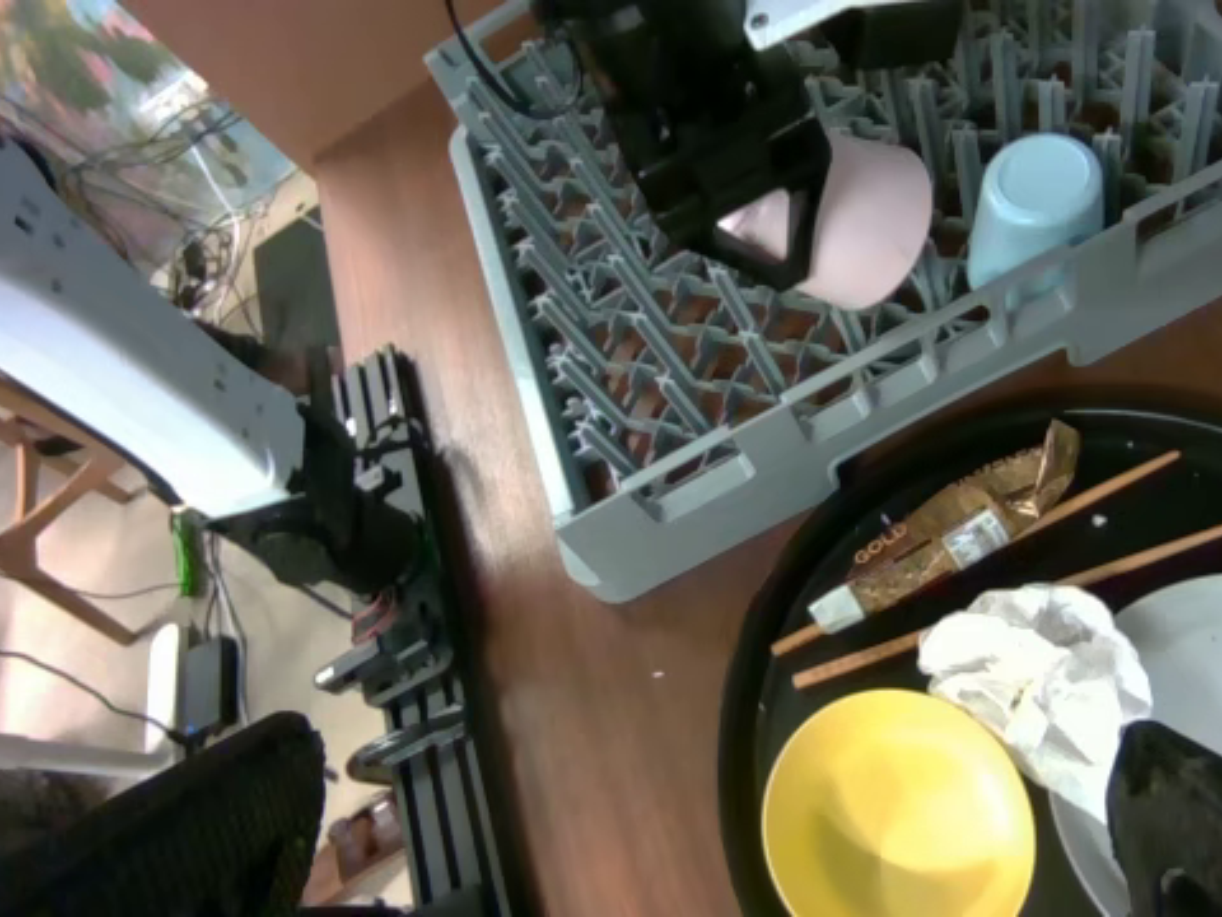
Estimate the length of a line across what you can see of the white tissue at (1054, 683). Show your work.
Real span ≈ 7.6 cm
Edge pixels: (1004, 742), (1112, 616)
Apparent span = √((1112 − 1004)² + (742 − 616)²) = 166 px
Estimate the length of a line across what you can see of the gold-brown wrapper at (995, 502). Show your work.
Real span ≈ 13.9 cm
Edge pixels: (850, 590), (1075, 455)
Apparent span = √((1075 − 850)² + (590 − 455)²) = 262 px
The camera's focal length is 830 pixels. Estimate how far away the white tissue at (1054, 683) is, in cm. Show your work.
Distance = focal length × real span ÷ apparent span = 830 × 7.6 ÷ 166 = 38.0 cm
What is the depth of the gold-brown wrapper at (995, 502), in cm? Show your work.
Distance = focal length × real span ÷ apparent span = 830 × 13.9 ÷ 262 = 44.0 cm
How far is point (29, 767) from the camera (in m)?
1.449
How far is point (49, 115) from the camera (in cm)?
206.4
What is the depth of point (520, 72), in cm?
72.5
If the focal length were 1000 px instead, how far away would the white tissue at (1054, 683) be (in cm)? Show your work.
Distance = focal length × real span ÷ apparent span = 1000 × 7.6 ÷ 166 = 45.8 cm
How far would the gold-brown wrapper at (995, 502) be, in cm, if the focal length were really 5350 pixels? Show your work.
Distance = focal length × real span ÷ apparent span = 5350 × 13.9 ÷ 262 = 283.8 cm
